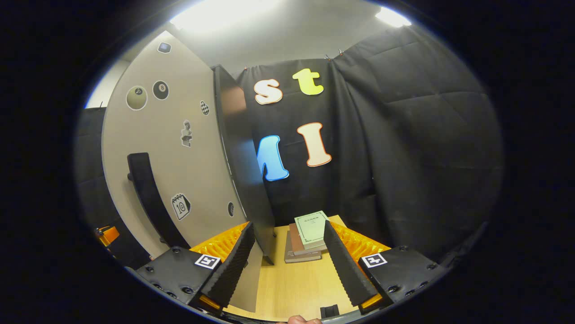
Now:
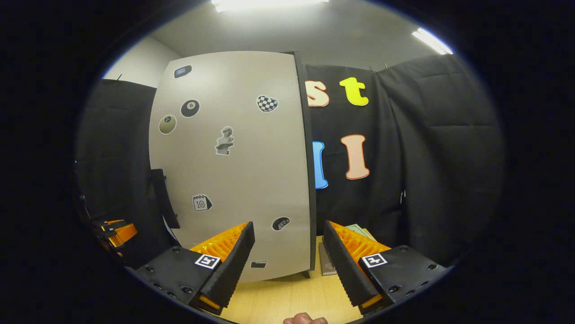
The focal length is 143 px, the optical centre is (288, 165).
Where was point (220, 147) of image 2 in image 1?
moved
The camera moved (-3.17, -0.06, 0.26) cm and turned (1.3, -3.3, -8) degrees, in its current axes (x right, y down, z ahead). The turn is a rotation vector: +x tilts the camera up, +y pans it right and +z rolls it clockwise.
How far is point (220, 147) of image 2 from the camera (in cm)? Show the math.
Same point in image 1: it moved, so can't triangulate
Depth by eye ≈ 24.4 cm
